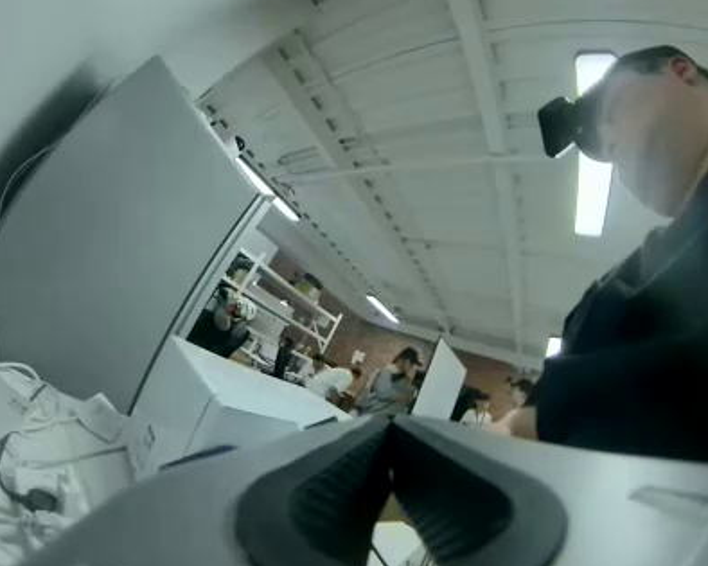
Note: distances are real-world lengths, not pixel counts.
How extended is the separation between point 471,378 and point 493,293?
1718 mm

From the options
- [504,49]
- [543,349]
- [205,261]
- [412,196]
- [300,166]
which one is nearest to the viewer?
[205,261]

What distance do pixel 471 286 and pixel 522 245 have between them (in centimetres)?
123.3

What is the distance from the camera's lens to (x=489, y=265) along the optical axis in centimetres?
293.9

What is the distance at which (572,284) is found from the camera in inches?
96.53

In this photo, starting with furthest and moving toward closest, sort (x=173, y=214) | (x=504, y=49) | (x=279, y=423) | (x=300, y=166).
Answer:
1. (x=300, y=166)
2. (x=504, y=49)
3. (x=173, y=214)
4. (x=279, y=423)

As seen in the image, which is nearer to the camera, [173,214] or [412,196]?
[173,214]

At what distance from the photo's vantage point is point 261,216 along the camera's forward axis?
2.811 ft

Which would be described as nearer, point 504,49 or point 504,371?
point 504,49

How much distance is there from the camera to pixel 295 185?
3.375 metres

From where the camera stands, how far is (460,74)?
1372 mm

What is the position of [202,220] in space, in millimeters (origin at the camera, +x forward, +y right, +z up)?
(705, -425, 175)

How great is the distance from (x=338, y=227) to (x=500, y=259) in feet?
7.140

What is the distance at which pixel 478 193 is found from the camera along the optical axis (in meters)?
2.151

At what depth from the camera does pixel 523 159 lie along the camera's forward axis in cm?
141.5

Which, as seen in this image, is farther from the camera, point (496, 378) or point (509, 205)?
point (496, 378)

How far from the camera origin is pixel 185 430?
0.331 metres

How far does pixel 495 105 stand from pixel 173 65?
1615mm

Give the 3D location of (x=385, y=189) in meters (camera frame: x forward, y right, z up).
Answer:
(2.726, 0.320, 0.976)

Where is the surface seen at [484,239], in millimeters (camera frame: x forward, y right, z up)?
(2626, 1353, 454)

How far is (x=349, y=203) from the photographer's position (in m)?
3.177

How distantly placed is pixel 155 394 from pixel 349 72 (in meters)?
2.200

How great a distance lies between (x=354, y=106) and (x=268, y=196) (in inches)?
64.17
